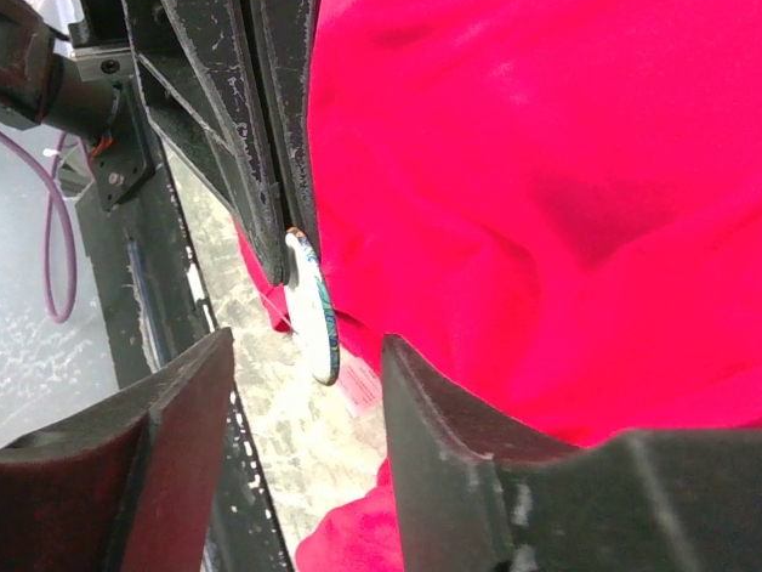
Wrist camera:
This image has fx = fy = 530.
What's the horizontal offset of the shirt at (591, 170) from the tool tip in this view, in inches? right: 5.2
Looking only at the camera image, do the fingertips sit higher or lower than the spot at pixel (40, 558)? Higher.
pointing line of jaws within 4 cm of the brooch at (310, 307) Yes.
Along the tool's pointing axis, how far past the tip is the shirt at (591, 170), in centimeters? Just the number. 11.8
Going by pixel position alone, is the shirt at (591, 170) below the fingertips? No.
